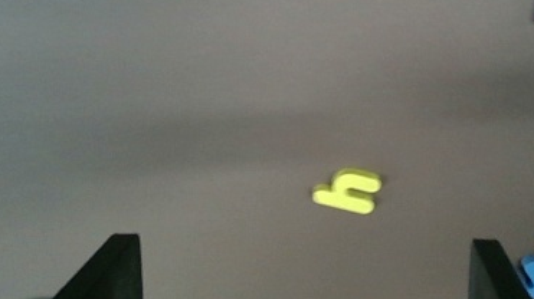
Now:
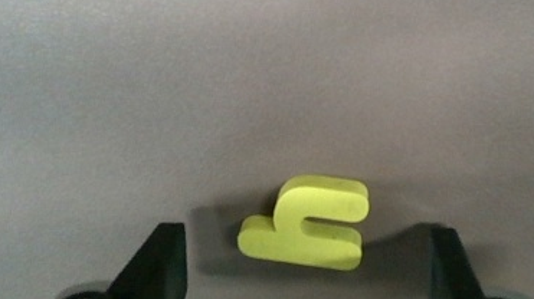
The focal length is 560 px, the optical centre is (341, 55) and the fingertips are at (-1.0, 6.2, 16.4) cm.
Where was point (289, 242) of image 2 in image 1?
[338, 198]
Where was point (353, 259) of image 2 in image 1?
[368, 209]
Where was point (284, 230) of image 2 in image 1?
[336, 193]
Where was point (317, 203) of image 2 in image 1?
[353, 181]
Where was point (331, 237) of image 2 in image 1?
[359, 198]
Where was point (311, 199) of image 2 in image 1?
[351, 179]
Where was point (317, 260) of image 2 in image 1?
[351, 208]
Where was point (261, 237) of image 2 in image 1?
[324, 195]
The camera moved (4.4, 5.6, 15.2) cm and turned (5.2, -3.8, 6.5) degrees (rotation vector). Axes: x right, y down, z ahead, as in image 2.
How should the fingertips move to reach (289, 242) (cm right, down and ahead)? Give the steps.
Match in image 1: (338, 198)
Lens distortion: small
Corrected for the turn = (338, 198) rotated by (-5.2, 3.8, -6.5) degrees = (395, 251)
Parallax in x = 395 − 289 = 106 px
Pixels from centre = 395 − 341 = 54 px
Depth = (focal length × move right − pixels from centre × move ahead) ÷ parallax = (560 × 4.4 − 54 × 15.2) ÷ 106 = (2464 − 820.8) ÷ 106 = 1643.2 ÷ 106 = 15.5 cm
Right of the camera = (x − centre x) × depth ÷ focal length = (289 − 341) × 15.5 ÷ 560 = -1.4 cm
Down from the camera = (y − centre y) × depth ÷ focal length = (242 − 55) × 15.5 ÷ 560 = 5.2 cm
Offset = (right, down, depth) − fingertips = (-1.4, 5.2, 15.5) − (-1.0, 6.2, 16.4) = (-0.4, -1.0, -0.9) cm
Would closing now pinch that exact spot? maybe
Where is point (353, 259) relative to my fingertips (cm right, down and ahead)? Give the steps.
Match in image 1: (368, 209)
Lens distortion: small
Corrected for the turn = (368, 209) rotated by (-5.2, 3.8, -6.5) degrees = (428, 260)
Parallax in x = 428 − 353 = 75 px
Pixels from centre = 428 − 341 = 87 px
Depth = (focal length × move right − pixels from centre × move ahead) ÷ parallax = (560 × 4.4 − 87 × 15.2) ÷ 75 = (2464 − 1322.4) ÷ 75 = 1141.6 ÷ 75 = 15.2 cm
Right of the camera = (x − centre x) × depth ÷ focal length = (353 − 341) × 15.2 ÷ 560 = 0.3 cm
Down from the camera = (y − centre y) × depth ÷ focal length = (259 − 55) × 15.2 ÷ 560 = 5.5 cm
Offset = (right, down, depth) − fingertips = (0.3, 5.5, 15.2) − (-1.0, 6.2, 16.4) = (1.3, -0.7, -1.2) cm
Would closing now pinch that exact spot? yes
